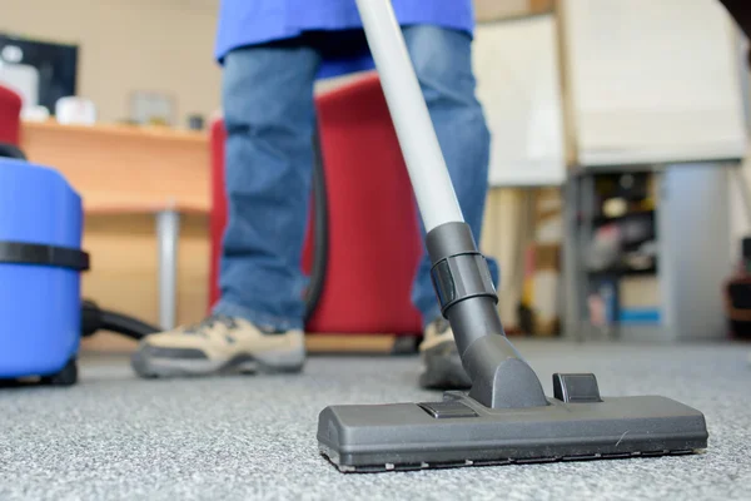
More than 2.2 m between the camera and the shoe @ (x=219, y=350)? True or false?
false
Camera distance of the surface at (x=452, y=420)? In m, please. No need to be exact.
~1.0 m
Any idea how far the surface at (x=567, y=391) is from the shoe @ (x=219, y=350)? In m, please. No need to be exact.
~0.7 m
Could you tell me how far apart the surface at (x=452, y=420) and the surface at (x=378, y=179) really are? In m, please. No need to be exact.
~1.3 m
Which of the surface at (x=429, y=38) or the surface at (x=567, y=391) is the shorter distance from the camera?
the surface at (x=567, y=391)
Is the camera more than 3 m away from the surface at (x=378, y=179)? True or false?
false
